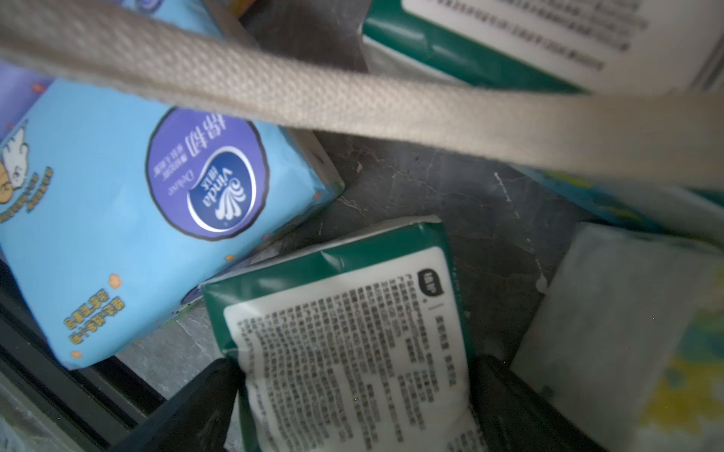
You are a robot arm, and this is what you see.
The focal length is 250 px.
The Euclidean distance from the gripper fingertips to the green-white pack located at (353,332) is 1.8 centimetres.
